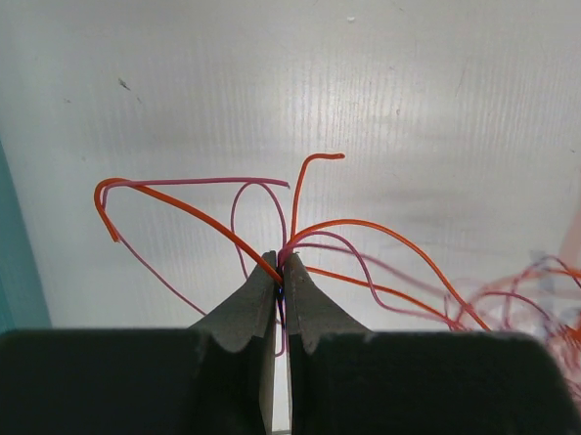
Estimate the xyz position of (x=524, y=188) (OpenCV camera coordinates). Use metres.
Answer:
(0.161, -0.020, 0.265)

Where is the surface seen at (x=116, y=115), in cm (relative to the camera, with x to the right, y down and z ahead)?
(-10.4, -6.0, 22.1)

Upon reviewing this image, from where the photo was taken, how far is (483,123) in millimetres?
247

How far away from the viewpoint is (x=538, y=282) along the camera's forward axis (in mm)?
293

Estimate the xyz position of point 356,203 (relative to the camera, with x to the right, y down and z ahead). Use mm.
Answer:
(42, -9, 256)

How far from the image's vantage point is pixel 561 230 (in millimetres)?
280

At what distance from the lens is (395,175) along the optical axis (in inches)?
9.93

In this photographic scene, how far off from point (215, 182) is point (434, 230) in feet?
0.506

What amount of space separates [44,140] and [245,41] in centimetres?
13.2

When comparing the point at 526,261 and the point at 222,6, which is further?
the point at 526,261

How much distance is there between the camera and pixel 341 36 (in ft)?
0.726

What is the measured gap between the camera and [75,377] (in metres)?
0.030

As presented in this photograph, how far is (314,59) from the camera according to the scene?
22.4 centimetres

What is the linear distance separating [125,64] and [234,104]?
0.064 meters

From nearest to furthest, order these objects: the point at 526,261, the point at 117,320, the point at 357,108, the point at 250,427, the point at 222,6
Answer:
the point at 250,427
the point at 222,6
the point at 357,108
the point at 117,320
the point at 526,261

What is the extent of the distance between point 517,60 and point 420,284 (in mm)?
161

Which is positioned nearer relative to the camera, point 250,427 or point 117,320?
point 250,427

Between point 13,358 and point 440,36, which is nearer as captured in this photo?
point 13,358

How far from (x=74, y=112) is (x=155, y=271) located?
0.110 m

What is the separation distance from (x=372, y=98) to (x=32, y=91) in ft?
0.649

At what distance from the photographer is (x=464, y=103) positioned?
0.242 m

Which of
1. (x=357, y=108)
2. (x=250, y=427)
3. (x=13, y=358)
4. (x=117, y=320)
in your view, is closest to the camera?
(x=13, y=358)

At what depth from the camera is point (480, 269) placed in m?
0.283
